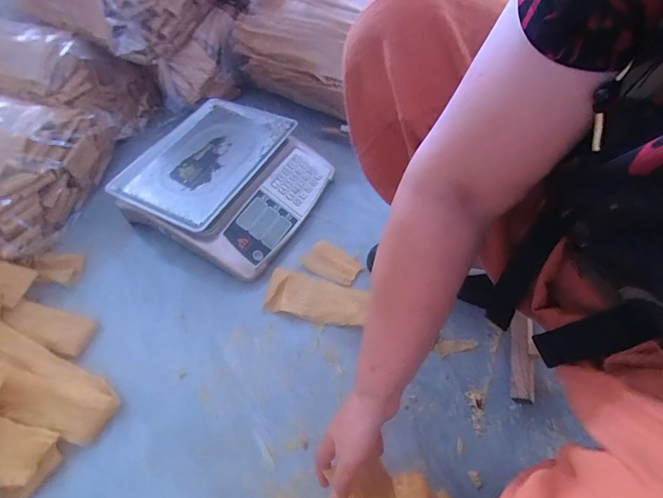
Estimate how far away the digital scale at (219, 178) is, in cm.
79.5
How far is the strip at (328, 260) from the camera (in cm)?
72.5
